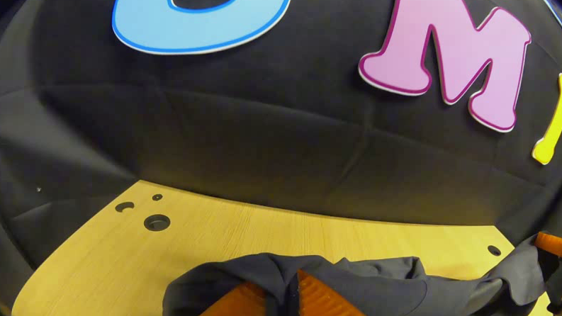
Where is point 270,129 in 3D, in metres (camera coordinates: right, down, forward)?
(-0.017, -0.051, 0.354)

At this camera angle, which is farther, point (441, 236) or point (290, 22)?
point (441, 236)

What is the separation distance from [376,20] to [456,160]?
314mm

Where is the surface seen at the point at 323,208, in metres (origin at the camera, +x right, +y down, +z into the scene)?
(0.090, 0.121, 0.462)

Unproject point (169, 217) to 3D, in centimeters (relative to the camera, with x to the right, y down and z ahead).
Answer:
(-22.6, 13.2, 40.2)

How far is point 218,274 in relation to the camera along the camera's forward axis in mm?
130

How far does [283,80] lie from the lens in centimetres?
30.3

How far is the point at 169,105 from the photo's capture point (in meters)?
0.34

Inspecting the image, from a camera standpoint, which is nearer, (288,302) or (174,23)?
(288,302)

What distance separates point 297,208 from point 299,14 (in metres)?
0.41

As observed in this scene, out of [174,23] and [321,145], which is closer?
[174,23]

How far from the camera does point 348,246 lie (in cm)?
39.4

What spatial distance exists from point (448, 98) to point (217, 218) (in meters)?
0.49

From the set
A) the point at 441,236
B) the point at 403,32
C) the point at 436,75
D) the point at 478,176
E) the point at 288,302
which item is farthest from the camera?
the point at 441,236

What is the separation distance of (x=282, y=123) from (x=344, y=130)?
9.7cm

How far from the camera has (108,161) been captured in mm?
438

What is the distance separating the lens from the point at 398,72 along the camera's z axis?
0.897 ft

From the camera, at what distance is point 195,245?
1.132 ft

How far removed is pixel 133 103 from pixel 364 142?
16.03 inches

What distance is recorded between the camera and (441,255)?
0.37 metres

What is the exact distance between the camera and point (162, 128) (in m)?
0.37

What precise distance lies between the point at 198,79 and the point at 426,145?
391mm

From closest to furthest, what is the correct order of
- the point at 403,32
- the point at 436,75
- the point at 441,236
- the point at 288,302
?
the point at 288,302 < the point at 403,32 < the point at 436,75 < the point at 441,236
